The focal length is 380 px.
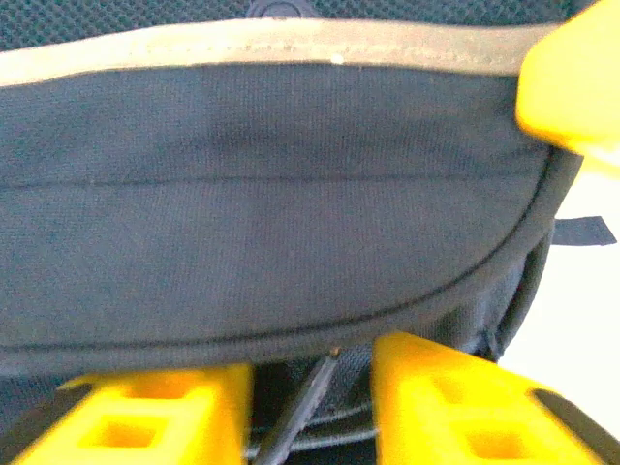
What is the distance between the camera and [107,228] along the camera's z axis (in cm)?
6.7

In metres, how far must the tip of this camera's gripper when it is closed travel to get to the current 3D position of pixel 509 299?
0.055

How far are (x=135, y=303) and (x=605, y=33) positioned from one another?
0.083m

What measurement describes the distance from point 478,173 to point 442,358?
3.7 cm

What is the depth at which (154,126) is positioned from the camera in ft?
0.218

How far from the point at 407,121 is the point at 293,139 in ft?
0.067

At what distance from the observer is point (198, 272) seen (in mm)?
61

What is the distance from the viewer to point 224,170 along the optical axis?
66mm

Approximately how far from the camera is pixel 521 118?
67 mm

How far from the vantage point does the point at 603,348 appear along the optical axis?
0.866 ft

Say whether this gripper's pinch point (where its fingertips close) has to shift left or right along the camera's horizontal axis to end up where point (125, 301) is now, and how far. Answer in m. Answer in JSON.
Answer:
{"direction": "left", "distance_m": 0.031}

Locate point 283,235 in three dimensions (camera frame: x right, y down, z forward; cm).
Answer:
(-0.4, 0.1, 6.4)

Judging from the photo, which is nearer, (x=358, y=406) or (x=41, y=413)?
(x=41, y=413)

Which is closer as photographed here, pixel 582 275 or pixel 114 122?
pixel 114 122

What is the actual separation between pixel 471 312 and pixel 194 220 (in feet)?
0.222

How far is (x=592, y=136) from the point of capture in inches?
2.23

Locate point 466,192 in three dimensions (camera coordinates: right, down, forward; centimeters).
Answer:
(2.9, -0.7, 6.8)

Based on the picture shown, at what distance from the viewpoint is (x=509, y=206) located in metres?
0.068

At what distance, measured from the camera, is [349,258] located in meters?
0.063

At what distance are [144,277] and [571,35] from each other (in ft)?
0.259

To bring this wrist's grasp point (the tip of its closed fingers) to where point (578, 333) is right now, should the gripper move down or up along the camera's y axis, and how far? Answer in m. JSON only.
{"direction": "down", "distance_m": 0.042}

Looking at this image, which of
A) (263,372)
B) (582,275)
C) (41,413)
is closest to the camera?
(41,413)

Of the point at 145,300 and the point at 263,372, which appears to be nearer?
the point at 145,300

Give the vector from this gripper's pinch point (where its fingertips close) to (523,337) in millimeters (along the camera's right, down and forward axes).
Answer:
(140, 40, 151)

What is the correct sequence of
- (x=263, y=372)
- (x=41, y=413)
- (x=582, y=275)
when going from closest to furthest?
(x=41, y=413)
(x=263, y=372)
(x=582, y=275)

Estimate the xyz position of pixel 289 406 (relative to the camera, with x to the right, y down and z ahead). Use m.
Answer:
(-0.004, 0.037, 0.081)

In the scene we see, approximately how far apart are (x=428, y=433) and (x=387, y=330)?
0.015 m
